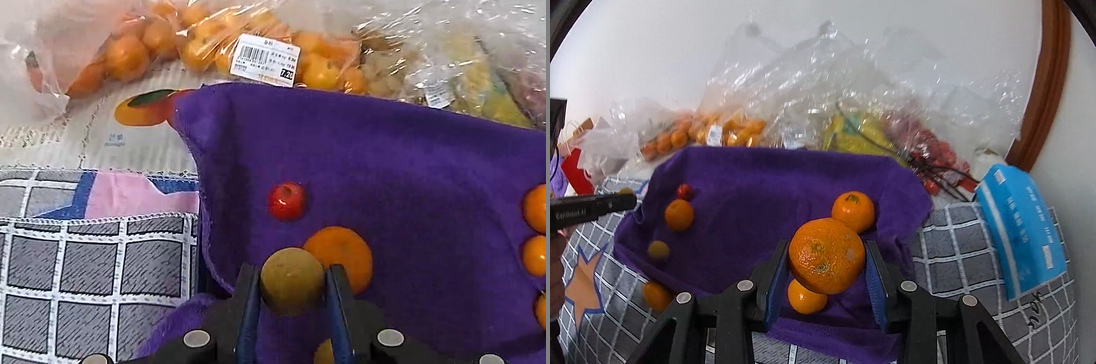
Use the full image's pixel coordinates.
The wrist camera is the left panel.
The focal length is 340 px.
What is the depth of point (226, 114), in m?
0.21
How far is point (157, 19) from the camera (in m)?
0.27
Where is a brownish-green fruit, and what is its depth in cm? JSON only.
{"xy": [291, 281], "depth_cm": 11.1}
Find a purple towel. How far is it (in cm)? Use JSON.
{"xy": [408, 158], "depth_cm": 26.1}
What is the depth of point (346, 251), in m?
0.18
